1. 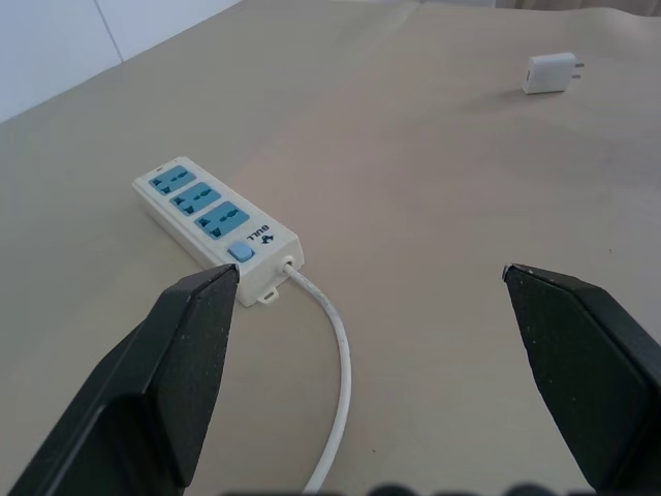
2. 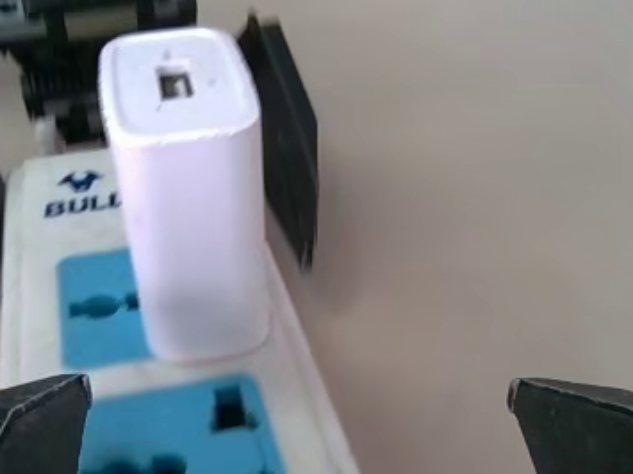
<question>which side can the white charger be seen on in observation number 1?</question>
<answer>right</answer>
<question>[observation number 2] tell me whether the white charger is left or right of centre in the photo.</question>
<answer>left</answer>
